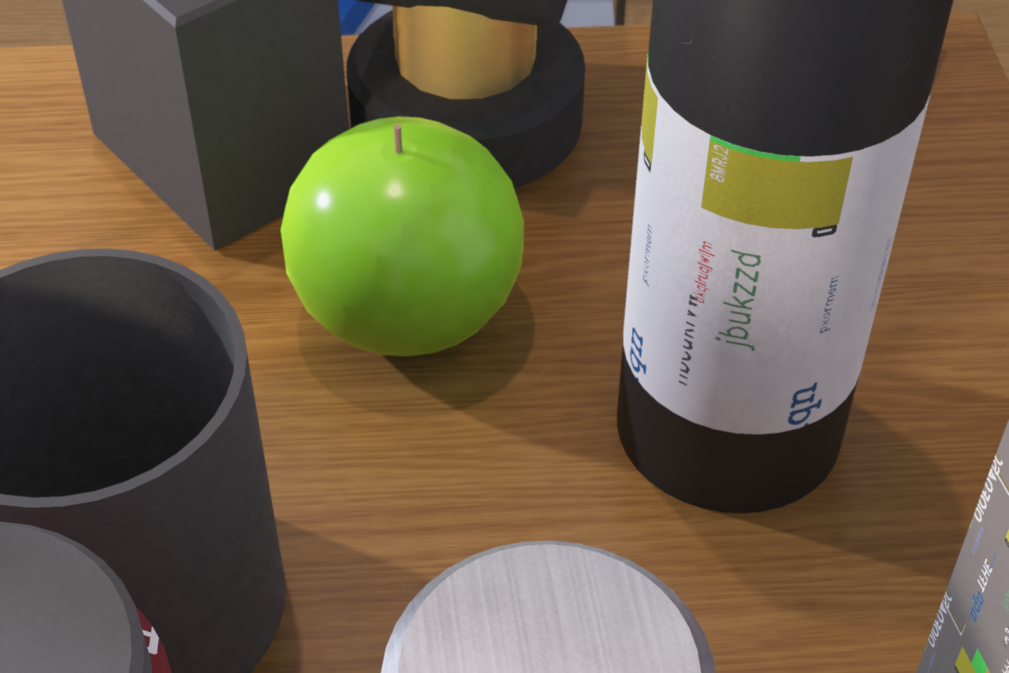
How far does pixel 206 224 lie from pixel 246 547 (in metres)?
0.183

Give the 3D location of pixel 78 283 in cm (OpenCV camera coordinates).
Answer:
(-12.0, -1.5, 44.5)

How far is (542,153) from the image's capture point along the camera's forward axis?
60.9 cm

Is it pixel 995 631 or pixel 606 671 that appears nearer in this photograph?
pixel 606 671

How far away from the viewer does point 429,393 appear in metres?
0.546

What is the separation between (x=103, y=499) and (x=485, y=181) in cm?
18.8

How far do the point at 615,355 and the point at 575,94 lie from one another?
0.113m

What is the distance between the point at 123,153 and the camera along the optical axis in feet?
2.033

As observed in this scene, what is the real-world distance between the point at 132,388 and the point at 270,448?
0.212 ft

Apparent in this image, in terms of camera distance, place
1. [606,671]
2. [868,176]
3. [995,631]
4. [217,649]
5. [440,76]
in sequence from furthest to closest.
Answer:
[440,76]
[217,649]
[868,176]
[995,631]
[606,671]

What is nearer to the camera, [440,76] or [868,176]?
[868,176]

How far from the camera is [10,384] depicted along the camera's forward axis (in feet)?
1.501

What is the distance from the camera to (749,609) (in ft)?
1.596

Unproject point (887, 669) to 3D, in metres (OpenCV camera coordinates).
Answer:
(0.114, 0.099, 0.472)

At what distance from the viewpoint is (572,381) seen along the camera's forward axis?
0.550m

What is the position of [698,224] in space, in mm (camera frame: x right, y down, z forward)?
(53, -30, 430)

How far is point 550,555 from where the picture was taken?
366 mm

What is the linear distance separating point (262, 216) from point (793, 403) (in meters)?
0.226

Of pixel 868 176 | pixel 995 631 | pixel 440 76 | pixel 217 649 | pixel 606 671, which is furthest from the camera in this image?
pixel 440 76

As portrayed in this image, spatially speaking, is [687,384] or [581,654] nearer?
[581,654]

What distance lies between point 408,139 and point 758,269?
14.2 centimetres

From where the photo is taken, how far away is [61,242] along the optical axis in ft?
1.958

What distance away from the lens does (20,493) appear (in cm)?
48.4
